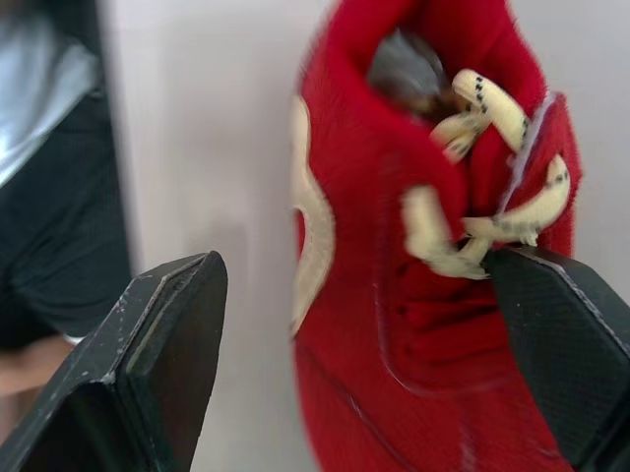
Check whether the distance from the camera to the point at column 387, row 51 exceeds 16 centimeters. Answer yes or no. No.
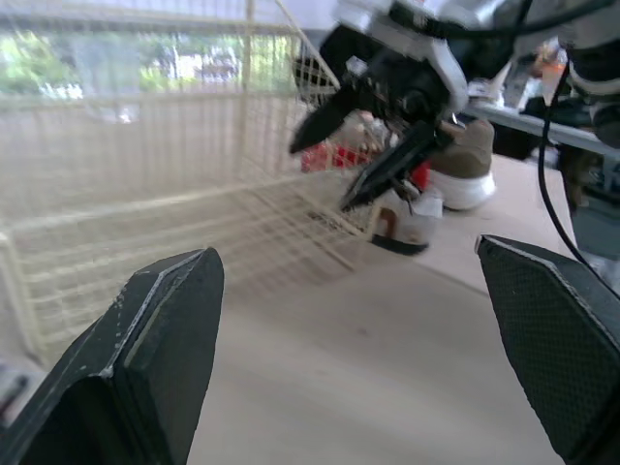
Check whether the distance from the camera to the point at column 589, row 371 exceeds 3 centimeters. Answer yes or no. Yes.
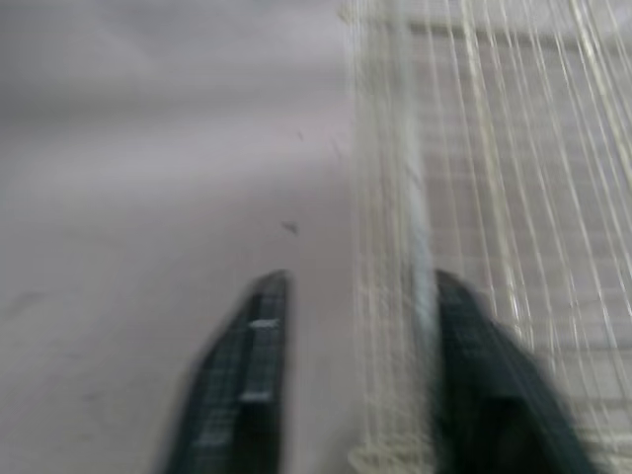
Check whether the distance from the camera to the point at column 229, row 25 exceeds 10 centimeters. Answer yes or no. Yes.
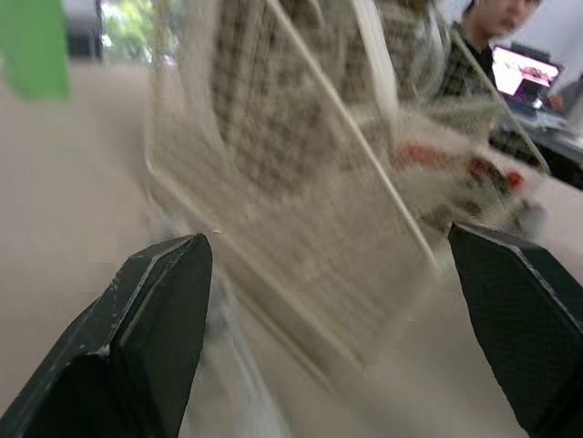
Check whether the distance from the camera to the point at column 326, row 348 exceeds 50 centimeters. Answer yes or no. No.
